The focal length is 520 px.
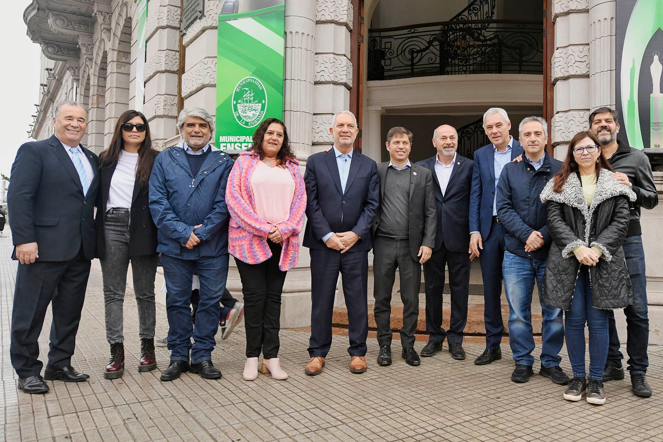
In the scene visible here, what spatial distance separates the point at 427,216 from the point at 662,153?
2.97m

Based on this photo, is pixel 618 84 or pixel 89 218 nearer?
pixel 89 218

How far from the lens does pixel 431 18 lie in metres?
14.8

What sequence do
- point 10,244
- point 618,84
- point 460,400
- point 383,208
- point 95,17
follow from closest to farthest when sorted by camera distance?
point 460,400 < point 383,208 < point 618,84 < point 95,17 < point 10,244

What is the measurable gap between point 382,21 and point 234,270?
1017 centimetres

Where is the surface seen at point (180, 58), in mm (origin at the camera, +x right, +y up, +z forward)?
(-2570, 2751, 8820)

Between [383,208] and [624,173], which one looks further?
[383,208]

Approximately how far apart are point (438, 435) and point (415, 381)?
106 centimetres

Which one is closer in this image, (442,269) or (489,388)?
(489,388)

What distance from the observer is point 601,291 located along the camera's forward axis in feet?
12.0

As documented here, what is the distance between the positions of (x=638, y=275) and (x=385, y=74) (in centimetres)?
1052

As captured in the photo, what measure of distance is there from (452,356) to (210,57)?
15.8 ft

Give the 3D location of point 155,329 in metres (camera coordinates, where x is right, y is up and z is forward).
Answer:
(-1.84, -1.13, 5.43)

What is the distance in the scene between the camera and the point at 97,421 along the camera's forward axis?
324 centimetres

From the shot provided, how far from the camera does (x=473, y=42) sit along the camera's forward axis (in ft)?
43.3

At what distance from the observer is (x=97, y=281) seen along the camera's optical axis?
10297mm

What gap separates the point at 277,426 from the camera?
318 cm

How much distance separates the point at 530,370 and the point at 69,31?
1518 centimetres

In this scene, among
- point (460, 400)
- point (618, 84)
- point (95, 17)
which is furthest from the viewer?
point (95, 17)

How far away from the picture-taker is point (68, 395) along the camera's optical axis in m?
3.71

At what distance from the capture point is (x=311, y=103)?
21.6 feet

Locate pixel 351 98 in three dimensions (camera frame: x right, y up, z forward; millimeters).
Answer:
(272, 1679, 7129)

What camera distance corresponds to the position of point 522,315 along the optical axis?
427cm
